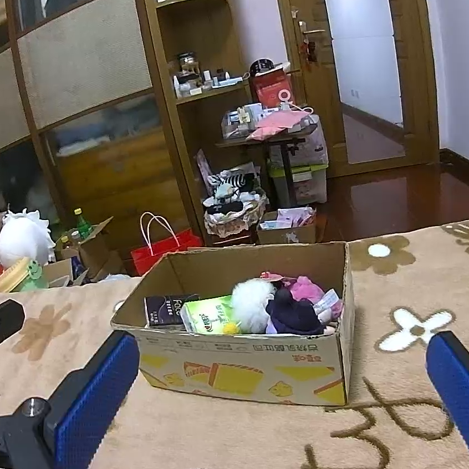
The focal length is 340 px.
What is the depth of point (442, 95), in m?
1.903
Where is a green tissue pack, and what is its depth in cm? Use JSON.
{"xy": [210, 316], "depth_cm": 32.8}
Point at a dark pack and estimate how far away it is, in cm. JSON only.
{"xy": [166, 311], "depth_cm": 34.9}
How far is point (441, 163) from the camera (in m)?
2.124
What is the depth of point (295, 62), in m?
1.759
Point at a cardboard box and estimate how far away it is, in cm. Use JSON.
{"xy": [240, 366], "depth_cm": 30.3}
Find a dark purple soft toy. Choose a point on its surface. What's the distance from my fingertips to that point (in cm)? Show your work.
Where the fingertips would meet: at (286, 329), depth ≈ 12.9 cm
Dark purple soft toy: at (293, 314), depth ≈ 26.7 cm
Forward = object depth - fingertip depth = 26.7 - 12.9 = 13.8 cm
Right of the fingertips ≈ 0.7 cm
Down from the fingertips ≈ 2.6 cm
Distance = sqrt(forward^2 + right^2 + down^2) = sqrt(13.8^2 + 0.7^2 + 2.6^2) = 14.1 cm
